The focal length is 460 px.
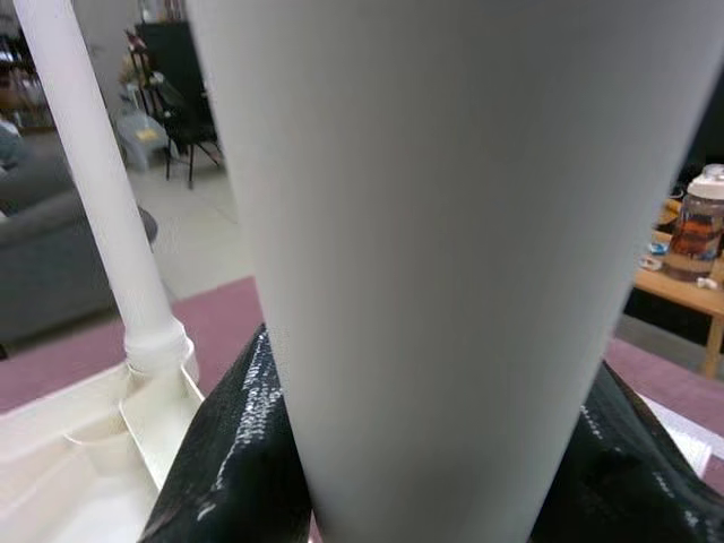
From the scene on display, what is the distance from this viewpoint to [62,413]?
370mm

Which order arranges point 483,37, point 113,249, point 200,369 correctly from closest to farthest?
point 483,37 < point 113,249 < point 200,369

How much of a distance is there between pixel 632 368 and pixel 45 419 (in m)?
0.502

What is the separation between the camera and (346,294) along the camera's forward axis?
5.4 centimetres

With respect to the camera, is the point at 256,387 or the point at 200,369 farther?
the point at 200,369

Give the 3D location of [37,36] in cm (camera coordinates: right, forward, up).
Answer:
(-22.3, 31.2, 15.7)

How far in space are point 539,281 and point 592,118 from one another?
0.018 metres

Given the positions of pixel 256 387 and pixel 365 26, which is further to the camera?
pixel 256 387

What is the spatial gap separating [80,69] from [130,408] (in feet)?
0.862

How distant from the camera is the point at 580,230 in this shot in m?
0.049

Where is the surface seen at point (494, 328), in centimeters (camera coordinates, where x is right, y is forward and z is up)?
(1.5, 5.4, -0.7)

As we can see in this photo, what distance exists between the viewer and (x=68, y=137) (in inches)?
13.37

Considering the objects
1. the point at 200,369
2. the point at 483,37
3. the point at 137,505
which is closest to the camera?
the point at 483,37

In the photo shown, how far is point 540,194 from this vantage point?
46 millimetres

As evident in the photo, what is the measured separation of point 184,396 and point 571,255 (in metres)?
0.415

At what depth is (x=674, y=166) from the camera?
50 millimetres

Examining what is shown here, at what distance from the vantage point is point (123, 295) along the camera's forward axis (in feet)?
1.277

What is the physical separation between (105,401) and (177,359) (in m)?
0.063

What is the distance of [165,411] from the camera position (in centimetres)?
38.5

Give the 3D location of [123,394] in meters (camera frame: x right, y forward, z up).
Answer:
(-0.207, 0.389, -0.106)

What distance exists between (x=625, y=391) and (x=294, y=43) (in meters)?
0.065

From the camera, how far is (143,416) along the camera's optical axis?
374 millimetres

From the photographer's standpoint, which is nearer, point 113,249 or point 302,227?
point 302,227
